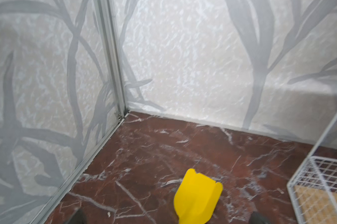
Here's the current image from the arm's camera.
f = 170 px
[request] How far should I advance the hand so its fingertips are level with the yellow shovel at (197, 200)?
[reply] 15.1 cm
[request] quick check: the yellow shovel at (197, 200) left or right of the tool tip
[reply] right
